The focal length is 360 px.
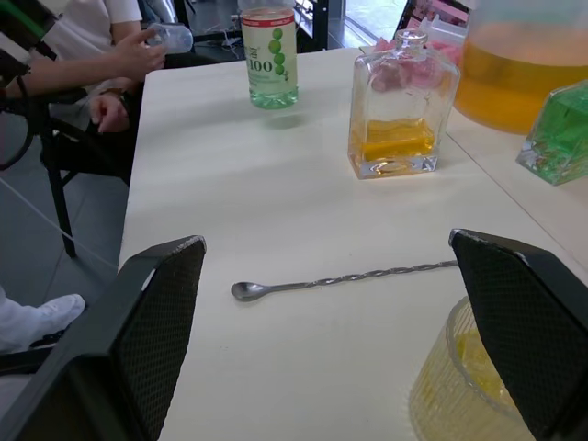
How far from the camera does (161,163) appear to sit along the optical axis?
0.425 metres

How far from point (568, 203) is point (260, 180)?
1.058ft

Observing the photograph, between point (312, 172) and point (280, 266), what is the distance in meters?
0.139

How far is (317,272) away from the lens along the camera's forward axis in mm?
307

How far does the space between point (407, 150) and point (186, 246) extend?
34.5cm

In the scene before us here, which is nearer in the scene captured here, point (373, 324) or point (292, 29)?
point (373, 324)

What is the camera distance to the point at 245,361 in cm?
25.3

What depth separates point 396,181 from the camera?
39.9 cm

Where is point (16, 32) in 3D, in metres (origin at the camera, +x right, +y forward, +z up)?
(-0.242, 0.312, 0.162)

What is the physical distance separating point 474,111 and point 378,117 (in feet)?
0.645

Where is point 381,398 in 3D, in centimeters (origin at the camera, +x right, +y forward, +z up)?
(5.8, 23.4, -11.8)

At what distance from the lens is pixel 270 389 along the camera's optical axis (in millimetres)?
239

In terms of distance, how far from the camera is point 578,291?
0.213 feet

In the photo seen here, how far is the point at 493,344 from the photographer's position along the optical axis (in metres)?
0.082

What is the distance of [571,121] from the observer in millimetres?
355

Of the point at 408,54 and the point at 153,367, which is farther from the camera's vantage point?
the point at 408,54

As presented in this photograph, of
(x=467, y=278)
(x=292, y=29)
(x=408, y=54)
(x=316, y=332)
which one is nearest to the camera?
(x=467, y=278)

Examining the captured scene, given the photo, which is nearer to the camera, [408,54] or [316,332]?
[316,332]

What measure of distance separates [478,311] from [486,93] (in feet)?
1.493

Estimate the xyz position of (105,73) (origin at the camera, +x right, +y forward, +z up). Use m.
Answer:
(-0.421, 0.799, 0.322)

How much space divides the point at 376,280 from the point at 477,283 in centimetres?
21.4

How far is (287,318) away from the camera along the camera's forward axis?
10.89 inches

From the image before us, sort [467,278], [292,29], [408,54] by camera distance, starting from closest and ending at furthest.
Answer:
[467,278], [408,54], [292,29]
